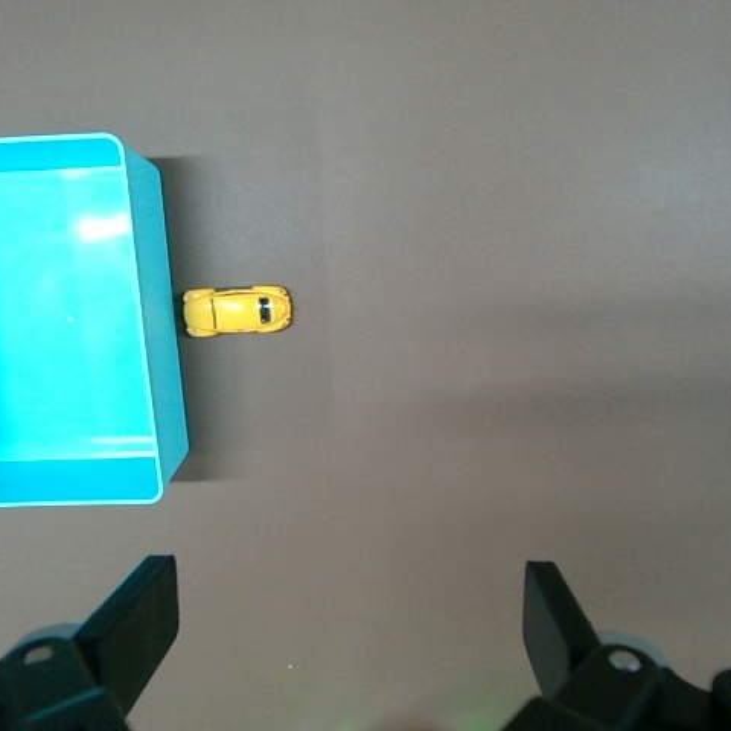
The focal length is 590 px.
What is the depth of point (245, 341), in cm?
61.0
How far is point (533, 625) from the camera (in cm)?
14.2
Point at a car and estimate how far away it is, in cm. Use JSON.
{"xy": [238, 309], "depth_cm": 56.8}
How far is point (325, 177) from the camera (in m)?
0.576
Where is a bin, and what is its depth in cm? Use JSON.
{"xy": [154, 306], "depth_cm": 54.5}
